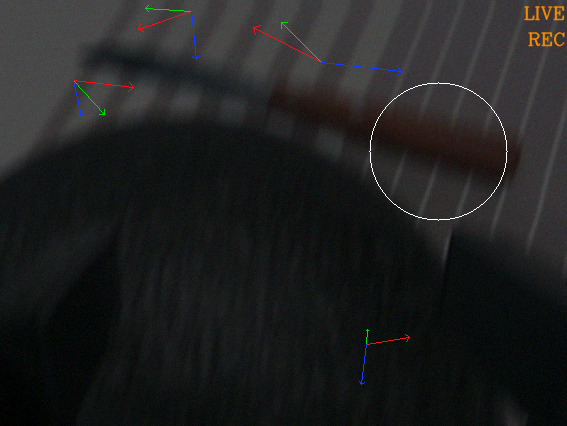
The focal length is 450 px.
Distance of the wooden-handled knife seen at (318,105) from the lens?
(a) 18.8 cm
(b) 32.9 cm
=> a
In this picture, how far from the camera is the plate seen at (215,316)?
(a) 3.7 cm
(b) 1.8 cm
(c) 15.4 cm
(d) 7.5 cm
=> c
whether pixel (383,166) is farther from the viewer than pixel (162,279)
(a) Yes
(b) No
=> a
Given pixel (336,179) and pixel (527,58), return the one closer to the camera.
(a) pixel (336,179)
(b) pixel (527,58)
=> a
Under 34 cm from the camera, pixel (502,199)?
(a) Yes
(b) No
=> a
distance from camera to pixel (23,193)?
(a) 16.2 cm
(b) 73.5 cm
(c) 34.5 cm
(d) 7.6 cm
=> a
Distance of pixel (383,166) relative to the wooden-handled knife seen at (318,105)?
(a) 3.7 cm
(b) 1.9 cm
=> a
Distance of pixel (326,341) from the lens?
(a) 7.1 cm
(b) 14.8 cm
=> b
